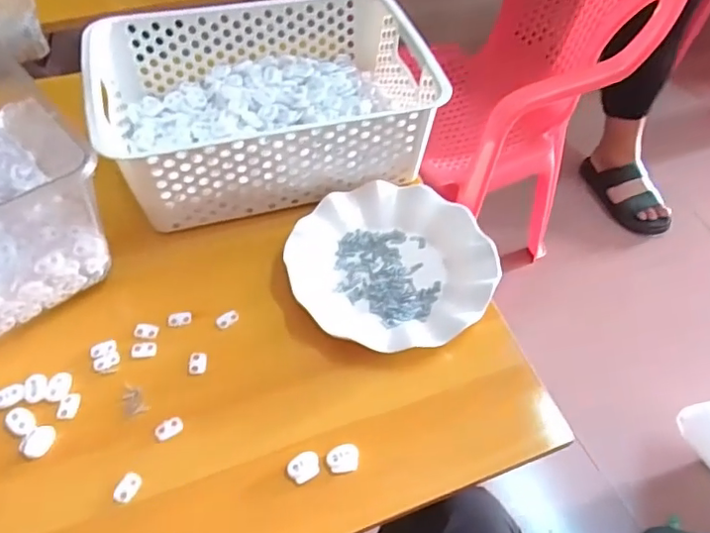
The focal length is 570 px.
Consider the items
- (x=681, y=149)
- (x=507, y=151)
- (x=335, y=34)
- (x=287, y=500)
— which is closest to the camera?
(x=287, y=500)

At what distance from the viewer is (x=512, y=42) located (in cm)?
102.2

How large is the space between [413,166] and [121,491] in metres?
0.377

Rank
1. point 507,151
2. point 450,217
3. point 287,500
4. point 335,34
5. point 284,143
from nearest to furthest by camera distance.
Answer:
point 287,500, point 284,143, point 450,217, point 335,34, point 507,151

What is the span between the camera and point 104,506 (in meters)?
0.409

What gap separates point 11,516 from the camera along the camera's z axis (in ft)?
1.321

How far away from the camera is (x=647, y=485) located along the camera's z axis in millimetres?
939

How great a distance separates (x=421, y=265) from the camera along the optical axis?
53.6 centimetres

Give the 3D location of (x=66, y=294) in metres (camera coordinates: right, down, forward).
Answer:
(-0.236, 0.023, 0.489)

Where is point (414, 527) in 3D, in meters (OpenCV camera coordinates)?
(0.047, 0.204, 0.446)

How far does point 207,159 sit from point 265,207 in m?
0.093

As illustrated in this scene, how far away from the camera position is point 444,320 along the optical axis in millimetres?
482

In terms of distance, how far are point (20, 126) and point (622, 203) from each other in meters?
1.115

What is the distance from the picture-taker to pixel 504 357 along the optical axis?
47.4 cm

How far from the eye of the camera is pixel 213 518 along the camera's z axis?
0.409m

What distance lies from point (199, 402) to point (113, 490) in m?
0.082

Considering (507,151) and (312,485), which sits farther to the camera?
(507,151)

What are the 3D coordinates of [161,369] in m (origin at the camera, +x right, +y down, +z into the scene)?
(-0.155, 0.083, 0.476)

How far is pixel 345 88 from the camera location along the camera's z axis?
629 millimetres

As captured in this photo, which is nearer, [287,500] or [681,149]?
[287,500]

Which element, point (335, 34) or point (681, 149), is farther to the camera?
point (681, 149)

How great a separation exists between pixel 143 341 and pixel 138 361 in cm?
1.7
